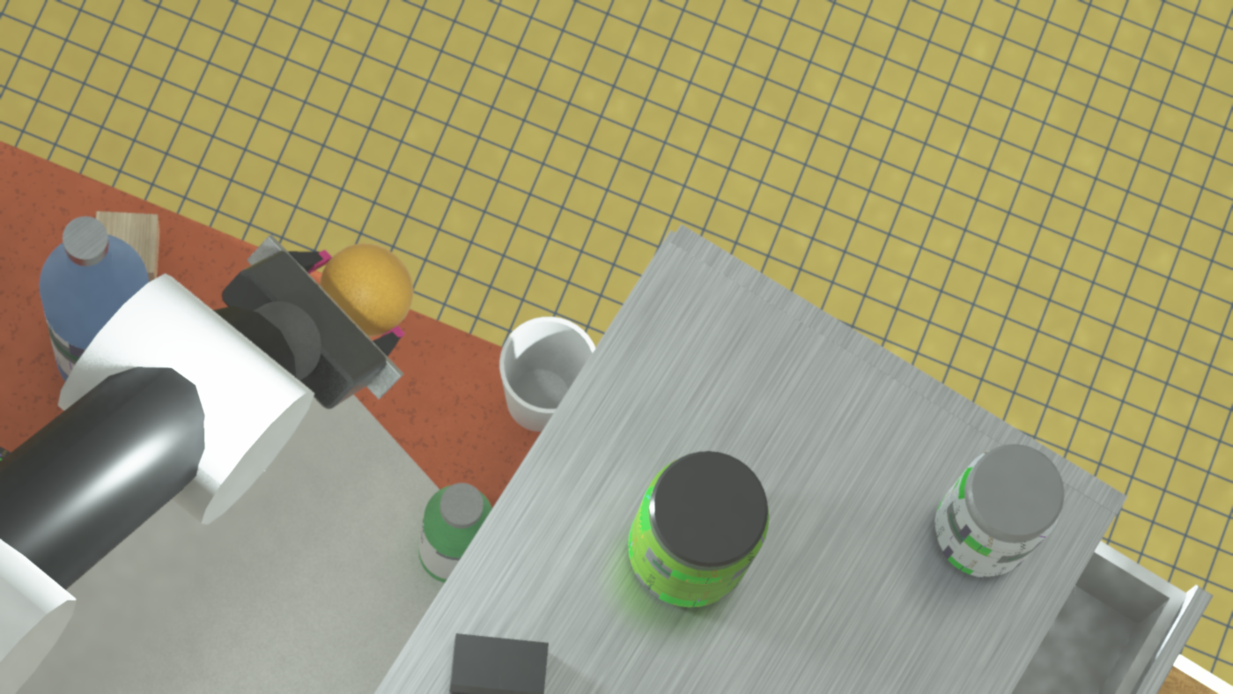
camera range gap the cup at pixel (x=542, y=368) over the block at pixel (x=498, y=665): 0.6 meters
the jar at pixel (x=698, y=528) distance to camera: 2.1 meters
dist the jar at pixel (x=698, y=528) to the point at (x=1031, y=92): 1.8 meters
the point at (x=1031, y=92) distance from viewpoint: 3.8 meters
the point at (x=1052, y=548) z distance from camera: 2.2 meters
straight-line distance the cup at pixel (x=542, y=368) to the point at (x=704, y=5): 1.1 meters
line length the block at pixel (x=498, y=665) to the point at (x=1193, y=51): 1.9 meters
